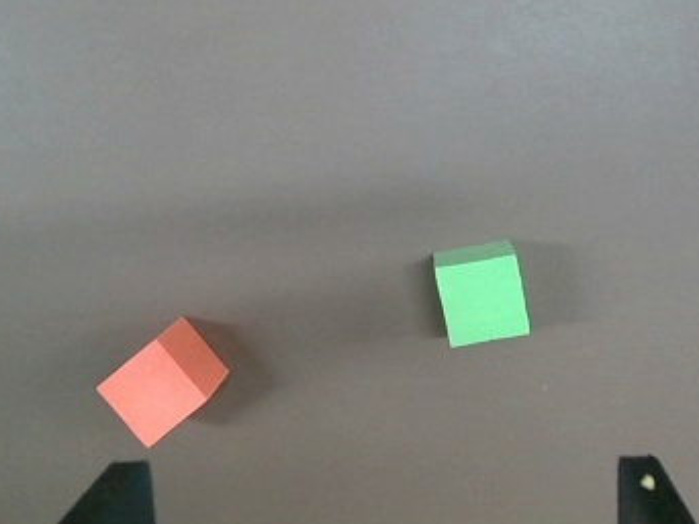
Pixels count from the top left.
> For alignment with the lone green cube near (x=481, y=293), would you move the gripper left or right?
right
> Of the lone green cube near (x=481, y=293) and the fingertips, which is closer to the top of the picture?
the lone green cube near (x=481, y=293)
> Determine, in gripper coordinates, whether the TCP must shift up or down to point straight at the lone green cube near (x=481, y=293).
down
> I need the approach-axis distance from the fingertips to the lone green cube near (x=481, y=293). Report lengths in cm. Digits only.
39.6
